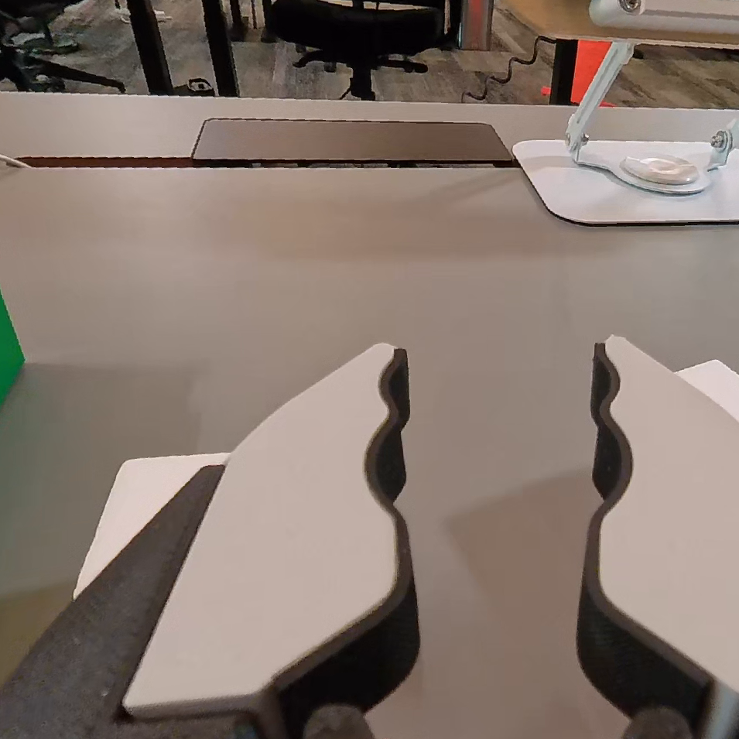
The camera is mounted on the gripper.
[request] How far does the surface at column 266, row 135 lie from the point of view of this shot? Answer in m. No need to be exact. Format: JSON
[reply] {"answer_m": 0.57}
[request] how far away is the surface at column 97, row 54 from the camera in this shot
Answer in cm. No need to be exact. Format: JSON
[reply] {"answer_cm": 360}
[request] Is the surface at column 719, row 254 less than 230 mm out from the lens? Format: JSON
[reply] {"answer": false}
